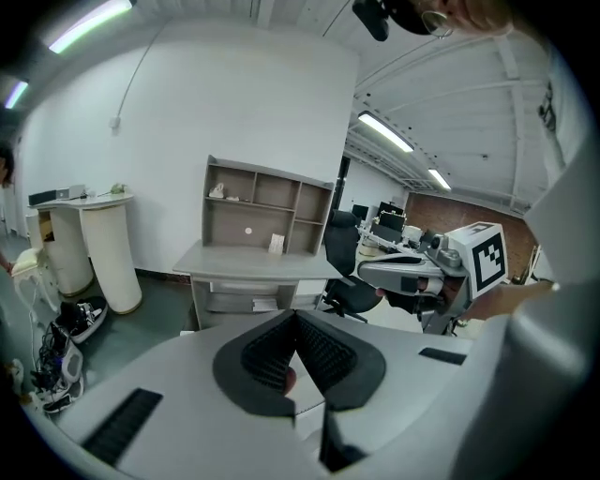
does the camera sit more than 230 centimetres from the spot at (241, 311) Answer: No
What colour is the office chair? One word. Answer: Black
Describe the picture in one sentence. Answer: A wide-angle view past a gripper shows an indoor workspace with a desk and shelves against a white wall, an office chair, a curved table on the left, and a device with a black-and-white marker on the right.
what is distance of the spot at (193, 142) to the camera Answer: ~73.4 centimetres
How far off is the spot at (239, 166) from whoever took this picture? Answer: ~85.9 centimetres
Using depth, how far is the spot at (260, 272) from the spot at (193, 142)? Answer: ~99.6 centimetres
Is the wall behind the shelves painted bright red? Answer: No, the wall behind the shelves is white.
